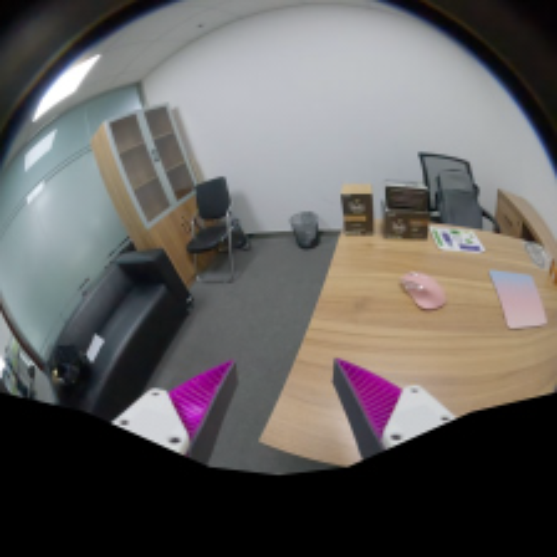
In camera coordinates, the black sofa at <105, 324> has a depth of 1298 mm.
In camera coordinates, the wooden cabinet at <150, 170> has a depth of 1535 mm.
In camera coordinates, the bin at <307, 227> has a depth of 1880 mm.
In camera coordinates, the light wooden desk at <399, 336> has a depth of 369 mm.
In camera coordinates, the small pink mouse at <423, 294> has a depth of 396 mm.
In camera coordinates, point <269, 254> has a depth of 2139 mm.
